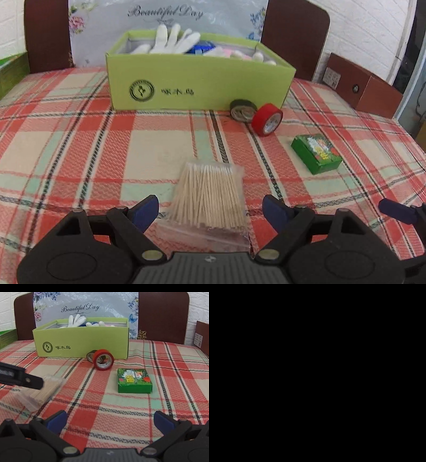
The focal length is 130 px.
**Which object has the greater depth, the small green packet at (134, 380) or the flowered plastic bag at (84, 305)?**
The flowered plastic bag

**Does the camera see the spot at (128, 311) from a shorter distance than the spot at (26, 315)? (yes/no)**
Yes

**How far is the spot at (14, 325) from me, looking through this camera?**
62.3 cm

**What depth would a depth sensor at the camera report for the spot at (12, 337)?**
60.3 cm

